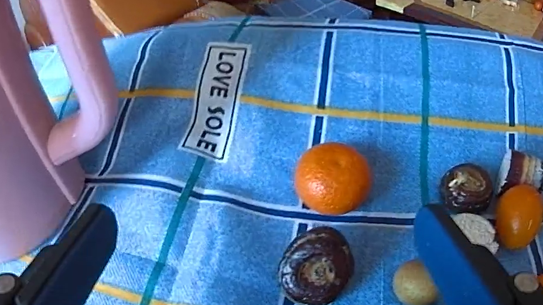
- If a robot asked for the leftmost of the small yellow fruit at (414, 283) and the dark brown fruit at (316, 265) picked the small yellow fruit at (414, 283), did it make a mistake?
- Yes.
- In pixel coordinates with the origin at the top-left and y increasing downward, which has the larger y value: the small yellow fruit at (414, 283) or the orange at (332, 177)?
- The small yellow fruit.
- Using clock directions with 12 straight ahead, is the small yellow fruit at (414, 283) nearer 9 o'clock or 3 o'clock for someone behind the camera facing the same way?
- 3 o'clock.
